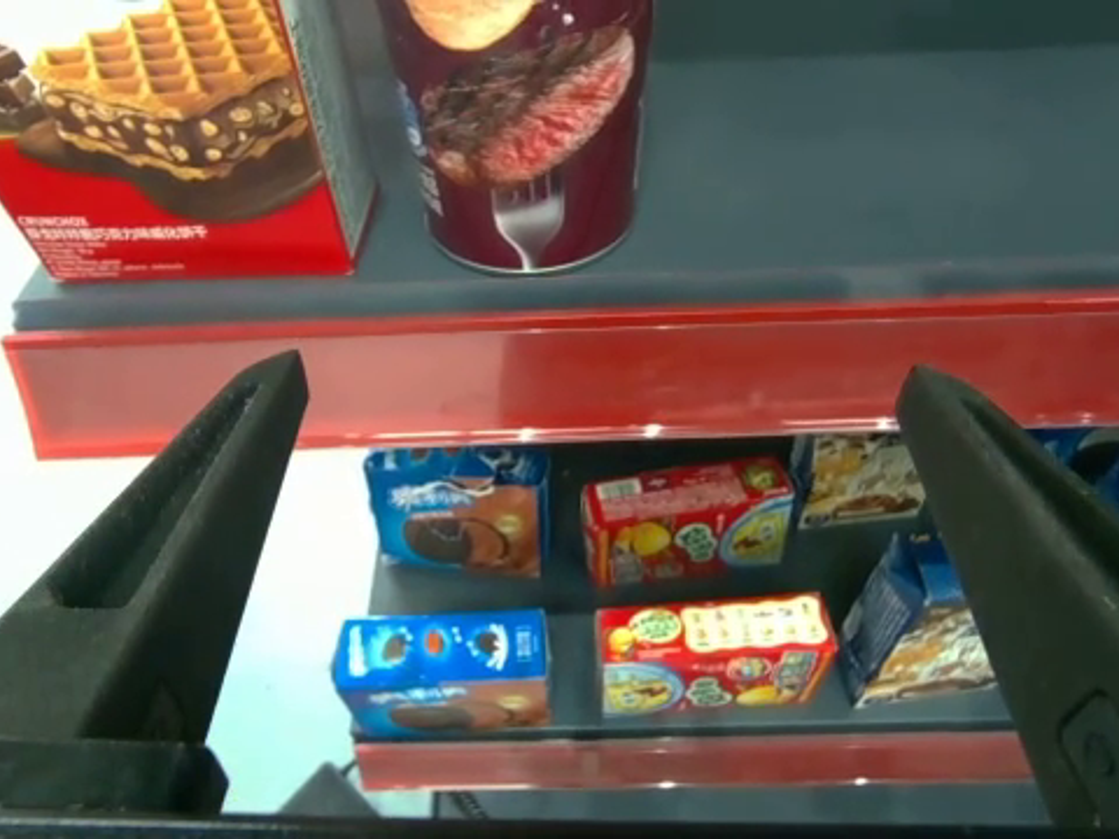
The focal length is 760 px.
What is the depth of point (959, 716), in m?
0.466
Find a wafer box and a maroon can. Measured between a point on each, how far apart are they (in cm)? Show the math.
Wafer box: pixel (150, 115), depth ~ 18.7 cm
Maroon can: pixel (518, 68), depth ~ 17.9 cm
Offset in the image plane ~ 9.2 cm
Depth offset = 18.7 - 17.9 = 0.8 cm
Straight-line distance = sqrt(offset in the image plane**2 + depth offset**2) = sqrt(9.2**2 + 0.8**2) = 9.2 cm
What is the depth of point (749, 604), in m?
0.449
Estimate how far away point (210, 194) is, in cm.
20.3
